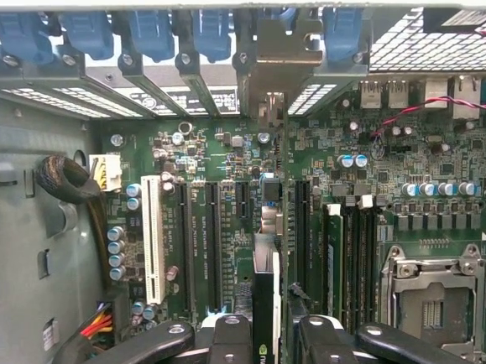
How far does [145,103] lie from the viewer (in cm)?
17.7

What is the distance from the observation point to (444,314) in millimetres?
230

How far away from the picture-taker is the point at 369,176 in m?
0.227

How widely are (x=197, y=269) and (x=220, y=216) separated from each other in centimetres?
4.1

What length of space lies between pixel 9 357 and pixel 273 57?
0.554 feet

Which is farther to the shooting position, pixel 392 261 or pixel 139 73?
pixel 392 261

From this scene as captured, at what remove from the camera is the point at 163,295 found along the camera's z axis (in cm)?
22.4

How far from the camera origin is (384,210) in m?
0.228

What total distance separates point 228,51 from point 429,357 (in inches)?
4.21

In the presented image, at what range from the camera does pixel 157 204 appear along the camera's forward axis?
21.9 centimetres

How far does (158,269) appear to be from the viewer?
0.218m

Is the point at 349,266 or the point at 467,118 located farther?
the point at 349,266

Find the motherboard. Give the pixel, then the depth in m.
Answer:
[319,154], 0.227 m

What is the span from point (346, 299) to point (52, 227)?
192 millimetres

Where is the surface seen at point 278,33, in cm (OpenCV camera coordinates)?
(1.2, -4.9, 10.9)

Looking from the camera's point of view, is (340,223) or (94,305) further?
(94,305)

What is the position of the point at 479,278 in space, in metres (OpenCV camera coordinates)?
(0.170, 0.070, 0.229)

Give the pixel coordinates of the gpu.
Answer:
[266,318]

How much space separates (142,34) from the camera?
104 mm
